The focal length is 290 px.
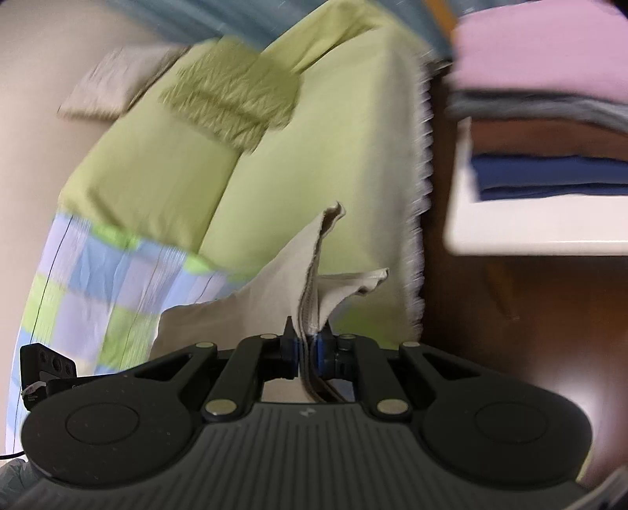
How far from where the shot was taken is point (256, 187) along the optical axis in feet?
2.50

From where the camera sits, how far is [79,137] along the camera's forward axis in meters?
0.88

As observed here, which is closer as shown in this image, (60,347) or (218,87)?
(60,347)

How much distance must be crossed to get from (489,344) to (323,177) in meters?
0.51

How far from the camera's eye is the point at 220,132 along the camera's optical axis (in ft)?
2.91

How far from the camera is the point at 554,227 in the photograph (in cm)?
22.3

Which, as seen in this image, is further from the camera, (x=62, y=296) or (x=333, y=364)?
(x=62, y=296)

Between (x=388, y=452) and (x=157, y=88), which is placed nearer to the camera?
(x=388, y=452)

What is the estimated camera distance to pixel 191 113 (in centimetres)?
82.6

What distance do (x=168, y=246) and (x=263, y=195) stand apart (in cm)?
33.1

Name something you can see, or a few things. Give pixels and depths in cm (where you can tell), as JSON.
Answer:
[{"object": "green bedsheet", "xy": [314, 157], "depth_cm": 63.9}, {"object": "white shelf", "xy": [530, 235]}]

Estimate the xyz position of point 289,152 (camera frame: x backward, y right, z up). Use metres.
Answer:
(-0.732, -0.039, 0.261)

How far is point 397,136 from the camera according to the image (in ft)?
2.41

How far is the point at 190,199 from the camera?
2.944 feet

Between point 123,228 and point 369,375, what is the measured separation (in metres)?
0.88

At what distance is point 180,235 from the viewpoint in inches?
34.32

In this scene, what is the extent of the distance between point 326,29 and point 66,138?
3.665 feet

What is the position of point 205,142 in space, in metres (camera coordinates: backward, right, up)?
(-0.929, -0.343, 0.384)
